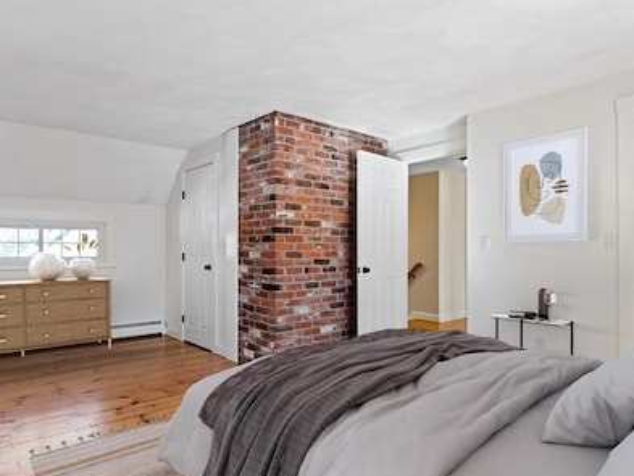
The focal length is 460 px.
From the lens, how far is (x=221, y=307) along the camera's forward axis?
456 cm

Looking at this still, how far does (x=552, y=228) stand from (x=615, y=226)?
40cm

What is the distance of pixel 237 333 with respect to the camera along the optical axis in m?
4.29

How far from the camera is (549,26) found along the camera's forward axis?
104 inches

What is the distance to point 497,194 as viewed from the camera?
396 centimetres

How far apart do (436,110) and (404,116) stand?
0.94ft

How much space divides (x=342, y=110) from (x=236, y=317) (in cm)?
211

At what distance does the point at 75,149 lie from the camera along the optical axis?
4570 mm

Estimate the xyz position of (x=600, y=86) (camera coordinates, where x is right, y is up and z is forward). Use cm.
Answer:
(200, 106, 349)

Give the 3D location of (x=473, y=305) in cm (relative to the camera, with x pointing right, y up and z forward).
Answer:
(134, -60, 407)

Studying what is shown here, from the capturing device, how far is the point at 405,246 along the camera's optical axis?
4.90 m

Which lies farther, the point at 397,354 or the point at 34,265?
the point at 34,265

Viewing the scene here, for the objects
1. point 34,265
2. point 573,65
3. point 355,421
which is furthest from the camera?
point 34,265

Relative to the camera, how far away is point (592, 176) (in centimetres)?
350

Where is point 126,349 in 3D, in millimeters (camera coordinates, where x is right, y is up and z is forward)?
(-2068, -1207, 4738)

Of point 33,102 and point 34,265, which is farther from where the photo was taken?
point 34,265

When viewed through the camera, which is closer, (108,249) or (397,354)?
(397,354)

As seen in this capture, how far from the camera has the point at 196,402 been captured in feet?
6.00

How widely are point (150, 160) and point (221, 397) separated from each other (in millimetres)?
4032

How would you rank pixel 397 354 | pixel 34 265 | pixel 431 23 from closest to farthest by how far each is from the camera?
1. pixel 397 354
2. pixel 431 23
3. pixel 34 265

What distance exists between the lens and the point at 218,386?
1.80 metres

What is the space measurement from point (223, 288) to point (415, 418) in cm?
345

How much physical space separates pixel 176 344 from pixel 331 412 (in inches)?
161
